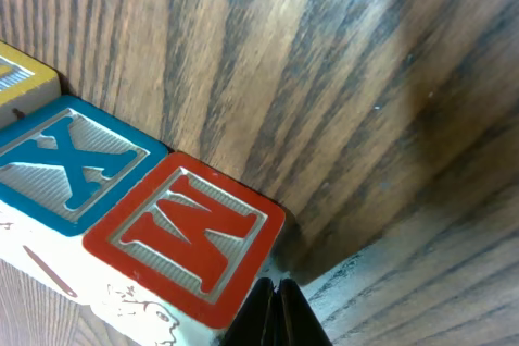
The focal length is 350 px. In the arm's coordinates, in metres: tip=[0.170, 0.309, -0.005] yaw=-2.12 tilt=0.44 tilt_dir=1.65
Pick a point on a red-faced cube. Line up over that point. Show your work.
Red-faced cube: at (185, 236)
Where the gripper would land: (280, 282)
Offset right in the picture ~ -0.013 m
Offset up in the picture ~ 0.033 m
Picture right, in the arm's axes = (cos(yaw), sin(yaw)) = (cos(-2.12), sin(-2.12)) = (-0.522, -0.853)
Picture up, in the arm's axes = (-sin(yaw), cos(yaw)) = (0.853, -0.522)
Move = offset right * picture right + offset up * picture up = -0.013 * (-0.522, -0.853) + 0.033 * (0.853, -0.522) = (0.035, -0.006) m
New position = tip + move = (0.170, 0.309) + (0.035, -0.006) = (0.205, 0.303) m
Length of the move = sqrt(0.035**2 + (-0.006)**2) = 0.036 m
Lined up before moving (within 0.02 m)? 0.036 >= 0.02, so no
